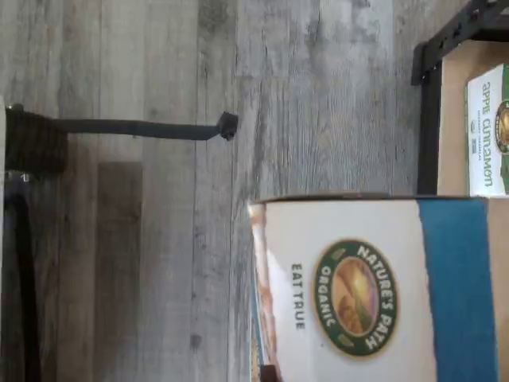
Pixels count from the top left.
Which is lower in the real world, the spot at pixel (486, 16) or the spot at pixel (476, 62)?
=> The spot at pixel (476, 62)
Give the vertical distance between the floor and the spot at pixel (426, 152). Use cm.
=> About 3.4cm
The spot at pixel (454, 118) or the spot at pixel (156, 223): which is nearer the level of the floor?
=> The spot at pixel (156, 223)
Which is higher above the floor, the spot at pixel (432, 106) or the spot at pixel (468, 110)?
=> The spot at pixel (468, 110)
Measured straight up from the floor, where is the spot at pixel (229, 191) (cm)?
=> About 0.0cm
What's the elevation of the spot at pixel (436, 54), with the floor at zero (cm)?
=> About 7.4cm
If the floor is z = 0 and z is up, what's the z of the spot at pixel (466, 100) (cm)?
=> About 8.5cm
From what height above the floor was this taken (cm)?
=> About 60.1cm
